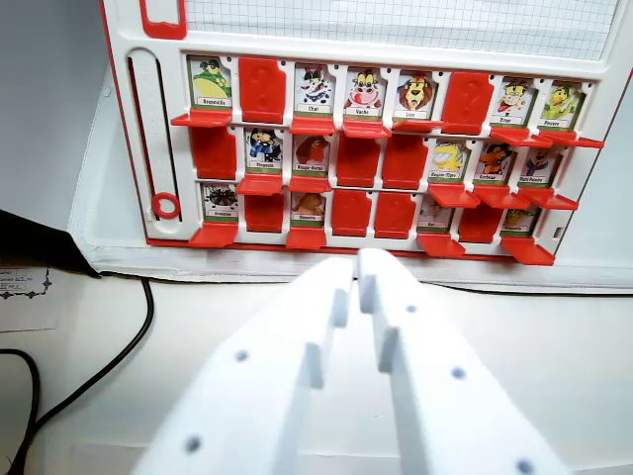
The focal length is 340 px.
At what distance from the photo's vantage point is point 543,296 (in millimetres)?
286

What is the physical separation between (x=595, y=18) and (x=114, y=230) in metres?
0.349

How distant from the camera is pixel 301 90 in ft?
0.704

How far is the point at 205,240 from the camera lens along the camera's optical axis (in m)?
0.240

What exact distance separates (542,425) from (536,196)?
0.561 ft

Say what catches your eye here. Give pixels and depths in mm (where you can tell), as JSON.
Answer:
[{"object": "red-and-white plastic guessing-game board", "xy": [129, 147], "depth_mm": 226}, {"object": "pale tabletop", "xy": [198, 317], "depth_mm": 262}, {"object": "black cable", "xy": [119, 355]}]

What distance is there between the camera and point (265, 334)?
68 mm

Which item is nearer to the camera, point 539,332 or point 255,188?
point 255,188

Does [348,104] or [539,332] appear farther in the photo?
[539,332]

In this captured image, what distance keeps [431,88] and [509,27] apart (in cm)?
5.2

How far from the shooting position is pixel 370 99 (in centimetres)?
21.7

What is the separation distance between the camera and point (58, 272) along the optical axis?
0.266 metres

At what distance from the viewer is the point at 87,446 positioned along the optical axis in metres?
0.228

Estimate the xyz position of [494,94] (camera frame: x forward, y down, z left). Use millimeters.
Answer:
(215, -82, -110)

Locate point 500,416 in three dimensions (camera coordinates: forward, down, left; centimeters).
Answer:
(5.1, 2.9, -2.7)

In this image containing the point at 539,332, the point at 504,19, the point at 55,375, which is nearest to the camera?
the point at 504,19

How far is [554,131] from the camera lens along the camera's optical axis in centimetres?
22.8

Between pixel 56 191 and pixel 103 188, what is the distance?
0.035 m
